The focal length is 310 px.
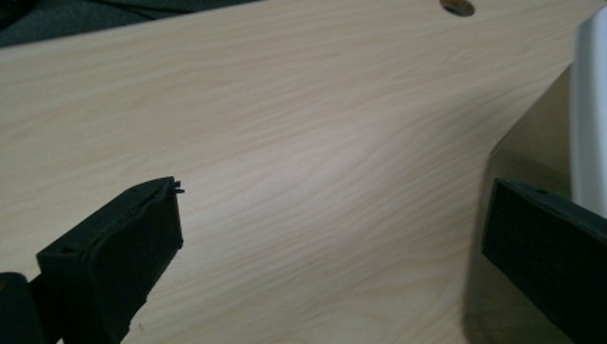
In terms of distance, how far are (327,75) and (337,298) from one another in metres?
0.222

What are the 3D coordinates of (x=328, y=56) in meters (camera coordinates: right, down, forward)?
(0.028, -0.128, 0.344)

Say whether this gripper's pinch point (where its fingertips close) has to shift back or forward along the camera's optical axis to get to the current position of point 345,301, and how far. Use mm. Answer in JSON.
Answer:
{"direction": "forward", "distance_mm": 108}

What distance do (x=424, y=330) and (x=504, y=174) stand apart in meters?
0.159

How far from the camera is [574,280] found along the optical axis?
6.4 centimetres

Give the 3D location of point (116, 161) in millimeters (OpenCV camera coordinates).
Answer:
(-154, -9, 255)

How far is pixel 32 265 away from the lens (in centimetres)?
21.0

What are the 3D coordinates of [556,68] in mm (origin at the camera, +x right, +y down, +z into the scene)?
(312, -129, 380)

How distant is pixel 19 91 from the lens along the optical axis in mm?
280

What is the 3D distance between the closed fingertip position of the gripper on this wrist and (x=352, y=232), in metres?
0.143

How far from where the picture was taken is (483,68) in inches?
14.36

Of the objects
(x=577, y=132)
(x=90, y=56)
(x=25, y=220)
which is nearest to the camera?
(x=577, y=132)

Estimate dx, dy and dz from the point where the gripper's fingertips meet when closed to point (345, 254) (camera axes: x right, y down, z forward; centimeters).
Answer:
(2.3, 5.5, 12.4)

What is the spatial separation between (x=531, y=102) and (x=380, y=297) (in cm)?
28.7

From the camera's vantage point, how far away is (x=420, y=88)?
336 mm

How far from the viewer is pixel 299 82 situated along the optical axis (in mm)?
320

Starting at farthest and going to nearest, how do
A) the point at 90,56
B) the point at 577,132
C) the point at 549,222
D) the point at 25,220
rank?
the point at 90,56 > the point at 25,220 > the point at 577,132 > the point at 549,222

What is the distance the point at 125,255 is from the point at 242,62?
11.55 inches

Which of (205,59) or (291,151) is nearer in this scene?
(291,151)

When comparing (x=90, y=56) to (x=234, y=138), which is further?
(x=90, y=56)

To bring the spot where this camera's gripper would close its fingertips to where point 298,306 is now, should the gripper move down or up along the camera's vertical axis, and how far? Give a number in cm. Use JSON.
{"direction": "down", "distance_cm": 8.6}

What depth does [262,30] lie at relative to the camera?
354 millimetres

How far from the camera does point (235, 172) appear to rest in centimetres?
26.0

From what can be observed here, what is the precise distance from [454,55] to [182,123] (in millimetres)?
319

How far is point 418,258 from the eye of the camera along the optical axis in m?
0.243

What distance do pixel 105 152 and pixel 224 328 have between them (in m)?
0.174

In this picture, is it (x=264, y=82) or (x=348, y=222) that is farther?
(x=264, y=82)
